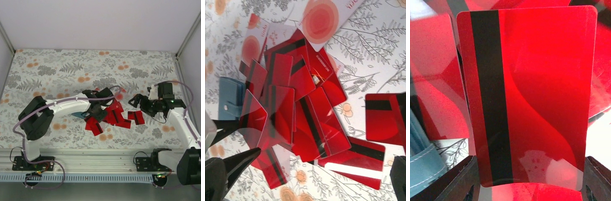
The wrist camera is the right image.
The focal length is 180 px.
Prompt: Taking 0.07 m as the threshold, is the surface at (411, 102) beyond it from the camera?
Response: yes

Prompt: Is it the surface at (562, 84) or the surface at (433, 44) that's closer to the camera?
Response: the surface at (562, 84)

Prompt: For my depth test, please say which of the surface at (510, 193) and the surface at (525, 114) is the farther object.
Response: the surface at (510, 193)

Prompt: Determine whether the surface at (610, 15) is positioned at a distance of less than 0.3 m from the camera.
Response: yes

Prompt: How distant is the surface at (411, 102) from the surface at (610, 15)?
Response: 0.151 m

